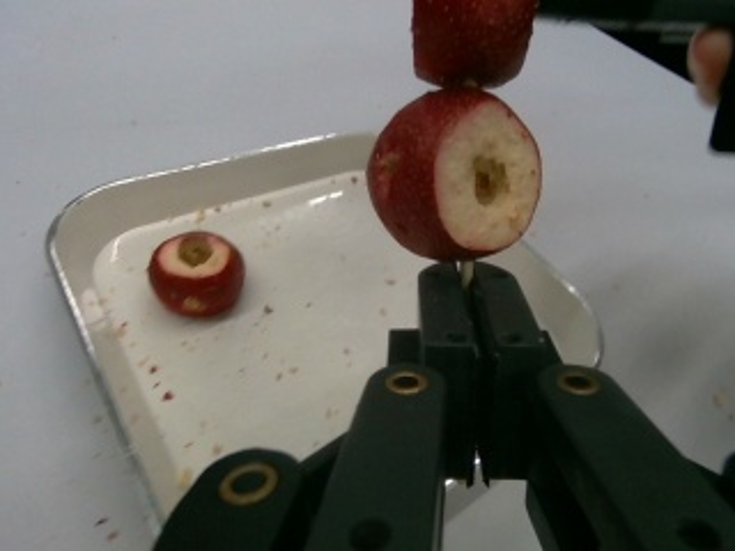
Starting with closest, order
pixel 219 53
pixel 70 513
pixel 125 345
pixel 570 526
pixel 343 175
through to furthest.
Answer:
pixel 570 526 → pixel 70 513 → pixel 125 345 → pixel 343 175 → pixel 219 53

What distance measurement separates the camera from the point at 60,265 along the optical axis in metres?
0.160

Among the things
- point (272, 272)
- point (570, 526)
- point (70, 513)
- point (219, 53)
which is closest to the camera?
point (570, 526)

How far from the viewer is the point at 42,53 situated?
0.275 meters

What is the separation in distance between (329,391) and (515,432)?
3.55 inches

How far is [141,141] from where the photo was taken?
0.774ft

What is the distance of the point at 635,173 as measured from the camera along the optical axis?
0.284 m

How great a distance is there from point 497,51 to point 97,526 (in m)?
0.141

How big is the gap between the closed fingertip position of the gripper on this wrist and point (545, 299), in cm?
9.1

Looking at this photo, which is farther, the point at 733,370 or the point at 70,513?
the point at 733,370

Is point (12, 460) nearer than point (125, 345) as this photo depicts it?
Yes

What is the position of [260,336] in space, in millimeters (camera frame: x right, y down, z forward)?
(-35, 20, 169)

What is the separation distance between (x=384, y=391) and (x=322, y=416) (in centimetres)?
8.9

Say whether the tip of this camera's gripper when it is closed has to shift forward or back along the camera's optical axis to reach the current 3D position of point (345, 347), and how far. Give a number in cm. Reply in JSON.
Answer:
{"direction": "forward", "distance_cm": 5.7}

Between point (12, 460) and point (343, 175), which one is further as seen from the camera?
point (343, 175)

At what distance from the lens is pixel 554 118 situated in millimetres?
317

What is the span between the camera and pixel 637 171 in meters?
0.287

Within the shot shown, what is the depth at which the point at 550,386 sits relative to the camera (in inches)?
2.66

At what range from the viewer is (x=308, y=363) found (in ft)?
0.537

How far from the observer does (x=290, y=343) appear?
6.62 inches

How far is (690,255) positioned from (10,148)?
12.39 inches

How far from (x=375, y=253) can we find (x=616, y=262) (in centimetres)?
11.7

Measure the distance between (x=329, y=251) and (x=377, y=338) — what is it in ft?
0.146

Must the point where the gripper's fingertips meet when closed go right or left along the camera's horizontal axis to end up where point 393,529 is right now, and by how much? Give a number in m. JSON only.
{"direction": "left", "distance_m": 0.017}

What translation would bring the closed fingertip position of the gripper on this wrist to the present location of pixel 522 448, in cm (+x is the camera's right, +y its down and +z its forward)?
(0.4, 1.9, -3.7)

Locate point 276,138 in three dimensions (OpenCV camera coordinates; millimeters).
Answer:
(-45, -68, 253)

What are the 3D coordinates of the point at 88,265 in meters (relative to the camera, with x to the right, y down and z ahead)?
(-0.094, -0.004, 0.178)
